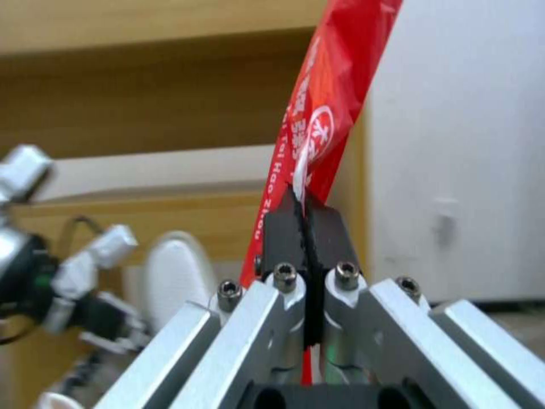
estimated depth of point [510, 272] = 1068 mm
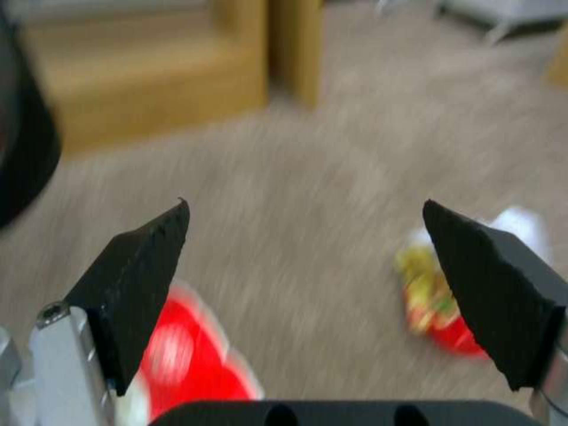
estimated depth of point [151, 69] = 523 mm
